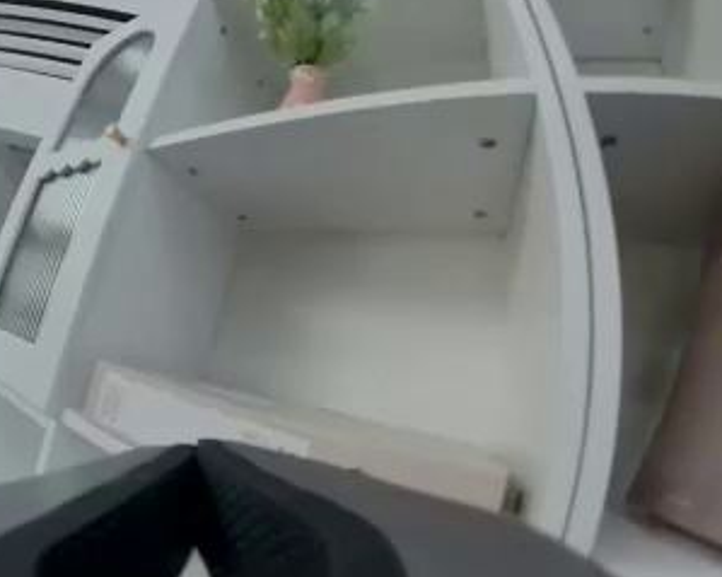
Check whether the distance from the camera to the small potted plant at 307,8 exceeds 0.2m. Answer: yes
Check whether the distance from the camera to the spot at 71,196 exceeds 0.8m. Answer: no
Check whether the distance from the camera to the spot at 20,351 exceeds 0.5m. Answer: no
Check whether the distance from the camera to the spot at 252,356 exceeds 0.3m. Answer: yes
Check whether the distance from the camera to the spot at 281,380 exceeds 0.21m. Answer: yes
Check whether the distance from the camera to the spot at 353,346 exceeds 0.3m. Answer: yes
